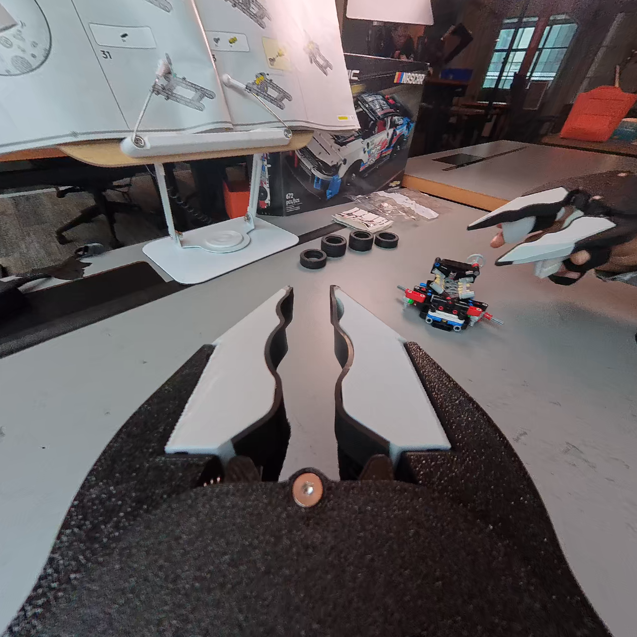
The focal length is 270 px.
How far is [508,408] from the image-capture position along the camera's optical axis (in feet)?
0.810

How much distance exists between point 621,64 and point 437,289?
6.039 meters

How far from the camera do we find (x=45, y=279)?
0.366 m

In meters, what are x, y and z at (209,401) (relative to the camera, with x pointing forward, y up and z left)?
(0.074, -0.023, 0.030)

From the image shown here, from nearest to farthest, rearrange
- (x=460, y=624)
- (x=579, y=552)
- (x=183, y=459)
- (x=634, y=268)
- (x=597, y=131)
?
(x=460, y=624), (x=183, y=459), (x=579, y=552), (x=634, y=268), (x=597, y=131)

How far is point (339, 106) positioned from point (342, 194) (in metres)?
0.202

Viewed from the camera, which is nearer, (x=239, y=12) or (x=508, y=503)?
(x=508, y=503)

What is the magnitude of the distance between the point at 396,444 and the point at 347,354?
0.037 metres

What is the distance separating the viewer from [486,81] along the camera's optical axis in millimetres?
4032

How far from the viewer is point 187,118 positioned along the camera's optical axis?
30.4cm

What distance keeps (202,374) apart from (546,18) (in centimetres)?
645.1

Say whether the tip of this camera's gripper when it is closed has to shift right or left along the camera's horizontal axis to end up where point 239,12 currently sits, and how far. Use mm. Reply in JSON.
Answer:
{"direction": "left", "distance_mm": 94}

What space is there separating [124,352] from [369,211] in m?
0.524

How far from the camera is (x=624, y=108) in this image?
180.0cm

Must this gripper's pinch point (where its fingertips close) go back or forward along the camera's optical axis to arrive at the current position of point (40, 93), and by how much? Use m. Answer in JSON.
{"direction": "forward", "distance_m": 0.092}

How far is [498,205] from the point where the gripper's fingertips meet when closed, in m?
0.689

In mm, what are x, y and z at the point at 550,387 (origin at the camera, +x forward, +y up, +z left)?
(266, -69, -231)

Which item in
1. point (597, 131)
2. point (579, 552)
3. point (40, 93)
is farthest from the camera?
point (597, 131)

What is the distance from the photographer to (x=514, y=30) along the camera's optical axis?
3815 millimetres

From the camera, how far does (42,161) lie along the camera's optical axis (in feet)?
3.869

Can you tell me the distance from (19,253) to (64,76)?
2287 millimetres

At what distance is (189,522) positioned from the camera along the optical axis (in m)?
0.047

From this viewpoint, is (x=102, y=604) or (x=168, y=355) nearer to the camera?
(x=102, y=604)

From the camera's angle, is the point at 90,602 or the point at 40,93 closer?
the point at 90,602

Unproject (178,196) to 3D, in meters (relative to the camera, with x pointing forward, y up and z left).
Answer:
(1.509, 0.689, 0.792)

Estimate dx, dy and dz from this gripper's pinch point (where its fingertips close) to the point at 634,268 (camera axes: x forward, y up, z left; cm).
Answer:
(15.0, 4.3, -35.8)

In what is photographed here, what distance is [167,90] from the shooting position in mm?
290
